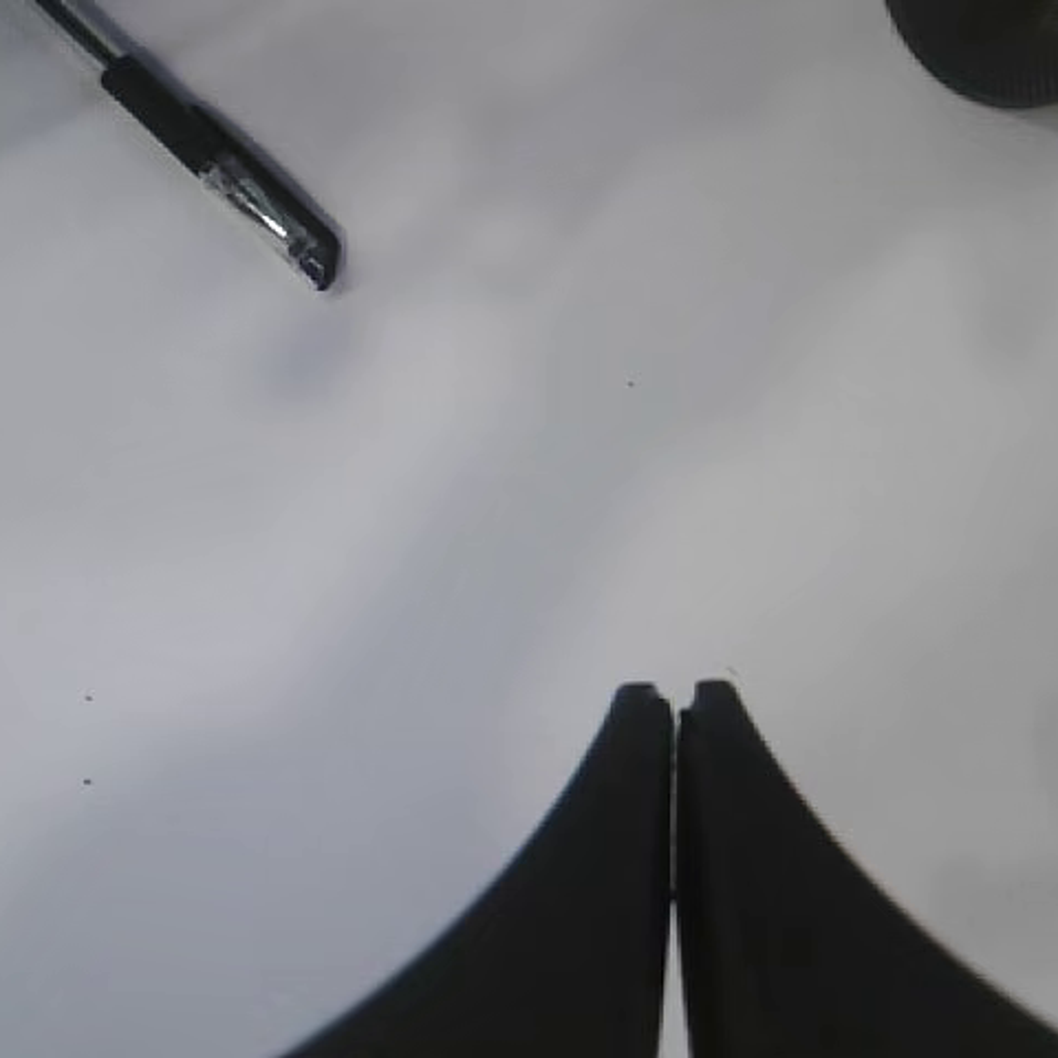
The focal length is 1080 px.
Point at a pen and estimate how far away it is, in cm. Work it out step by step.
Position in the image: (214, 175)
Edges: (171, 156), (213, 111)
Size in pixels = sqrt((213 - 171)^2 + (156 - 111)^2) = 62 px
Physical size ≈ 1.5 cm
Depth = focal length * physical size / size in pixels = 1080 * 1.5 / 62 = 26.1 cm
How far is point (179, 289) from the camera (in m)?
0.271
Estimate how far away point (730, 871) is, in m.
0.080
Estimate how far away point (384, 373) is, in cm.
28.0
